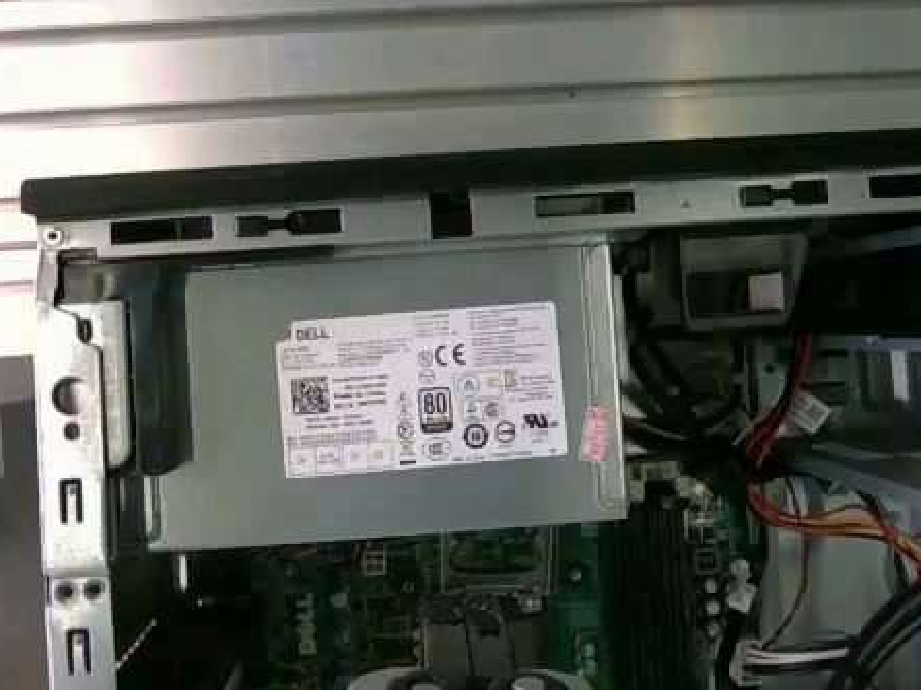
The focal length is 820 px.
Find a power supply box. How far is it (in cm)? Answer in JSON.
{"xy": [378, 400], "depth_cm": 22.2}
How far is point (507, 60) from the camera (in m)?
0.386
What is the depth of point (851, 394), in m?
0.369
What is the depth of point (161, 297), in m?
0.216
